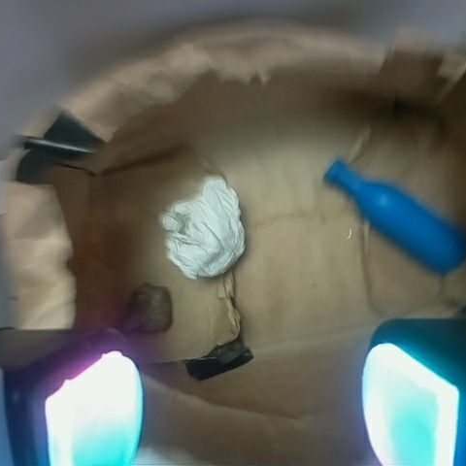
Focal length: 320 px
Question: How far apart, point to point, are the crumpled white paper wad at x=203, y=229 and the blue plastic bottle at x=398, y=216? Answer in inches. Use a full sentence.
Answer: As the crow flies, the crumpled white paper wad at x=203, y=229 to the blue plastic bottle at x=398, y=216 is 5.1 inches.

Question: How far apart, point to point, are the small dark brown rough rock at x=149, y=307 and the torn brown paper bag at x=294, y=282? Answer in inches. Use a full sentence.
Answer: As the crow flies, the small dark brown rough rock at x=149, y=307 to the torn brown paper bag at x=294, y=282 is 4.2 inches.

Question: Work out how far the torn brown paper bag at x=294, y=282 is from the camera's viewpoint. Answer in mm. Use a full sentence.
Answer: The torn brown paper bag at x=294, y=282 sits 239 millimetres from the camera.

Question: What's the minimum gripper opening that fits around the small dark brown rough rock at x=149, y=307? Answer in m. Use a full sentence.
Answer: In reality, the small dark brown rough rock at x=149, y=307 is 0.031 metres wide.

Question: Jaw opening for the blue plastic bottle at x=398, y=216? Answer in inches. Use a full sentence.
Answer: The physical width of the blue plastic bottle at x=398, y=216 comes out to 1.3 inches.

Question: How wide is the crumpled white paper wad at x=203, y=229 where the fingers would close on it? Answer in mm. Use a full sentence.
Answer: Side to side, the width of the crumpled white paper wad at x=203, y=229 is about 57 millimetres.

